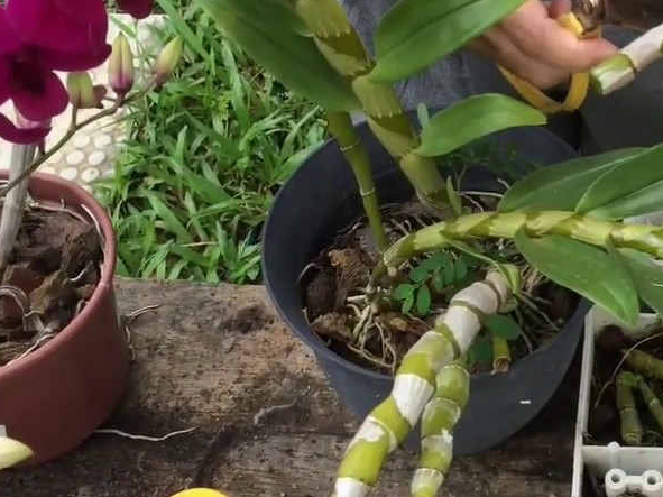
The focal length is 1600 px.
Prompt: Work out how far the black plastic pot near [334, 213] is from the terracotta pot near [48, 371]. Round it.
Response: It comes to 18 cm.

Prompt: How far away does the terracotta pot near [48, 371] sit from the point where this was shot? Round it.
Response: Roughly 85 cm.

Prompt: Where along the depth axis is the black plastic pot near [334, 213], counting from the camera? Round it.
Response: Approximately 91 cm.

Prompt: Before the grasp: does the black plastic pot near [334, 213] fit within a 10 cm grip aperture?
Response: No.

